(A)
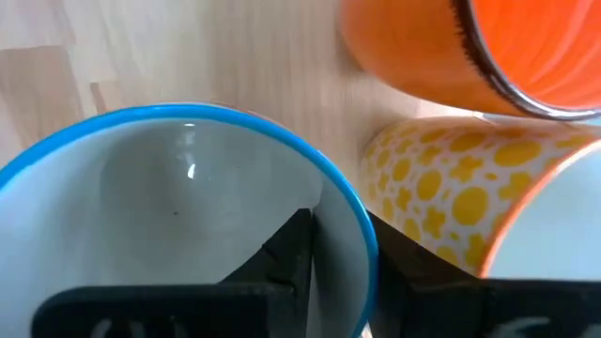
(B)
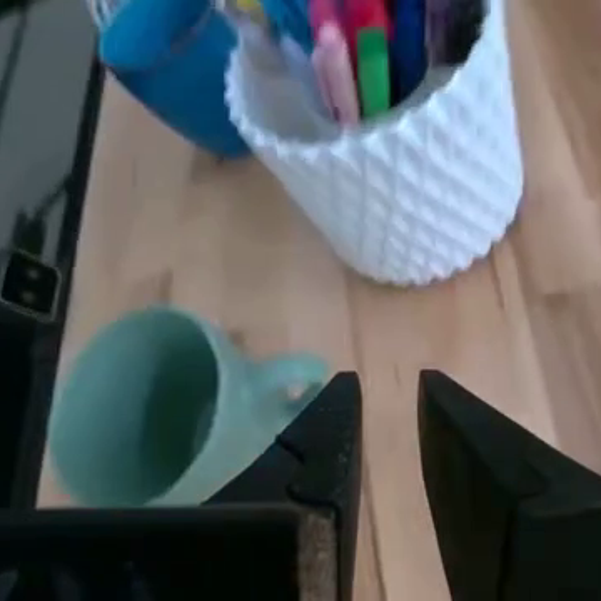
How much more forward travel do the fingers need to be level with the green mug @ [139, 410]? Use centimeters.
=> 14.0
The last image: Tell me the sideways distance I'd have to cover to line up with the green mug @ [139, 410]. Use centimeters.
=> 11.3 to the left
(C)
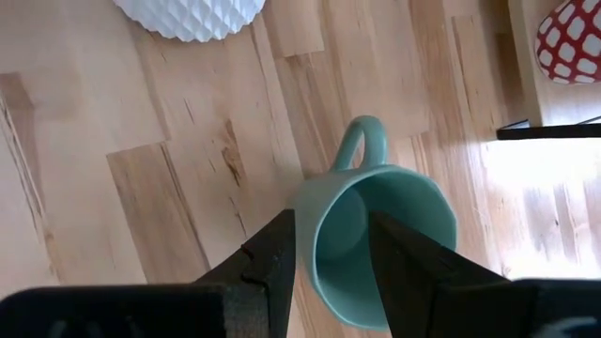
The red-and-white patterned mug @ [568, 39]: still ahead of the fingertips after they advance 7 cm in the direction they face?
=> yes
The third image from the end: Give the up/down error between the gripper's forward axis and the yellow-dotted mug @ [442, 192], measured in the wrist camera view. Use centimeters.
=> 1.3 up
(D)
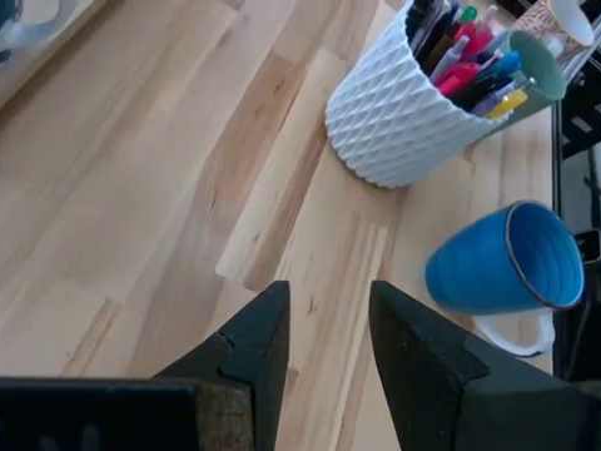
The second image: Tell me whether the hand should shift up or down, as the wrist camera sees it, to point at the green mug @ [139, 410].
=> down
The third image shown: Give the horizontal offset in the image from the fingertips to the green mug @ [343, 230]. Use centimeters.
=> 1.9 to the right
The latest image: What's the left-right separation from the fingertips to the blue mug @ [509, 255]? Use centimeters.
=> 14.1 to the right
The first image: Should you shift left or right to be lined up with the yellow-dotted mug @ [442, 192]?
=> right
